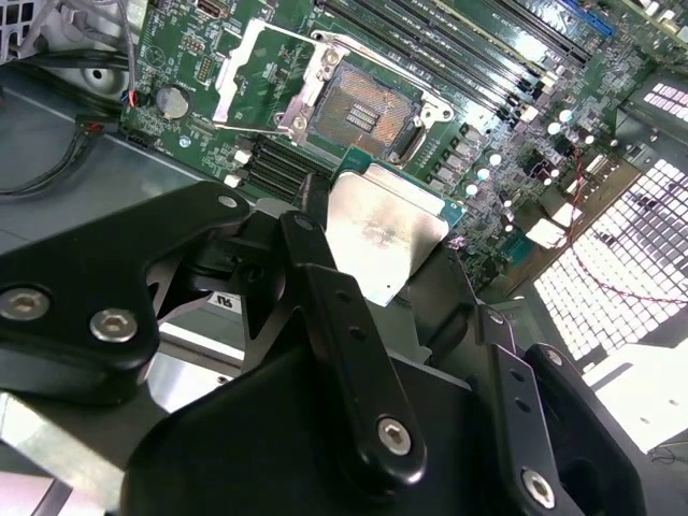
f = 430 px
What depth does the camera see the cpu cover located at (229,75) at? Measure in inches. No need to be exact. 9 inches
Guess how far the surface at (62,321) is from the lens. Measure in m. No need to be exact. 0.06 meters
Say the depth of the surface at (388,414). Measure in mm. 64 millimeters
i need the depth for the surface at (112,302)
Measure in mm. 64 millimeters
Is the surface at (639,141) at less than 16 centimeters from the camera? nope
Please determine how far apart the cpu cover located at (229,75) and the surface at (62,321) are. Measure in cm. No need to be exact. 19 centimeters
